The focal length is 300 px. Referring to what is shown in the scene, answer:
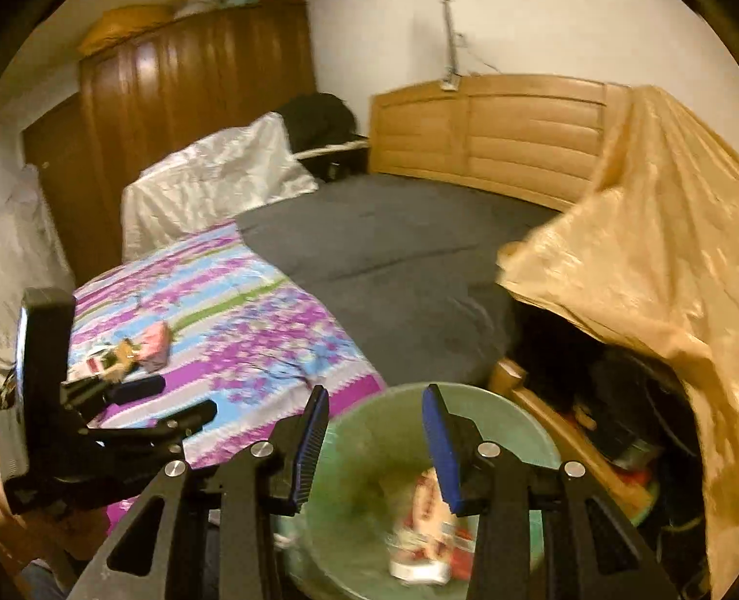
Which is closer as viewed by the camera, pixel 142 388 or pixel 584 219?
pixel 142 388

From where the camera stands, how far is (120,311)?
2.322 feet

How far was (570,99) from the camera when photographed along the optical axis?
68.1 centimetres

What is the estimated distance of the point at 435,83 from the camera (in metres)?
1.155

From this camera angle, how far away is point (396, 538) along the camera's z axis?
260 millimetres

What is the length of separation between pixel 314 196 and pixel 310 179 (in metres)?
0.225

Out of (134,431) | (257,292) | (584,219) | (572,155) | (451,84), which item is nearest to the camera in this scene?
(134,431)

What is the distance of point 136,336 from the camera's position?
1.887 feet

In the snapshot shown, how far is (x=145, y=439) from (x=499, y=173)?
1.296 metres

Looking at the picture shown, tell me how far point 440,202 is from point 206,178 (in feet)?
4.565

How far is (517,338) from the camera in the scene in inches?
17.80

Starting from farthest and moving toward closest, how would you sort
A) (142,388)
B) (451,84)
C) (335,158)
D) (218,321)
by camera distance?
1. (335,158)
2. (451,84)
3. (218,321)
4. (142,388)

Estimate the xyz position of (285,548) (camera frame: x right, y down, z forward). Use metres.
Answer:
(-0.081, 0.231, 0.199)

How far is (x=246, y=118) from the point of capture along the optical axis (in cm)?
189.0

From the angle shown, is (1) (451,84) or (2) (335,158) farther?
(2) (335,158)

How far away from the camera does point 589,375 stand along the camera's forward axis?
0.426 m

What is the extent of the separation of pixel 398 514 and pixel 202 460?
259 mm

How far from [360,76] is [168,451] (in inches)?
87.05

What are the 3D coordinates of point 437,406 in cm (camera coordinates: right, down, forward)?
(2.5, 3.9, 10.3)

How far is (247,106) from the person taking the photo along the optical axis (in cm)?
185.6

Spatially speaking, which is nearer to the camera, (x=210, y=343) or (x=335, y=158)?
(x=210, y=343)

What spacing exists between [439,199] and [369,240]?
17.87 inches

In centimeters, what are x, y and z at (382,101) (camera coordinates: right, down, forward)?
(7.3, -120.6, 151.8)
